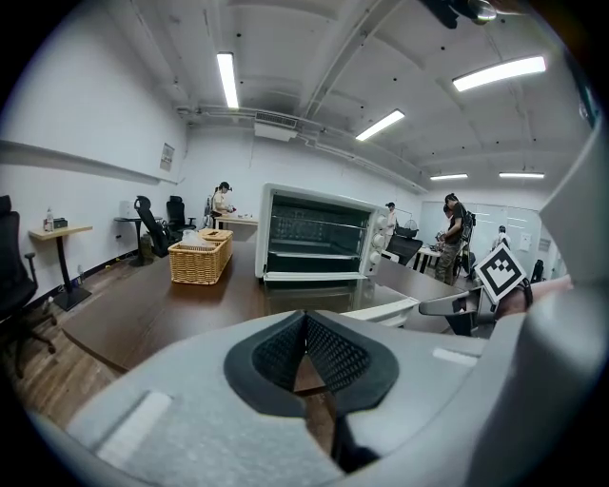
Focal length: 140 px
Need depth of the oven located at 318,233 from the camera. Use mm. I'd estimate 668 mm.
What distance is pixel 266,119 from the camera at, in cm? Maybe 246.1 cm.
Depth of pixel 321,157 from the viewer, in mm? It's about 3715 mm away.
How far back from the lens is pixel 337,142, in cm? I'd estimate 351.8 cm.
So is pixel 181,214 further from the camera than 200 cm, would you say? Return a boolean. true
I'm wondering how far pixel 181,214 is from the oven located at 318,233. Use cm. They're about 390.7 cm apart.
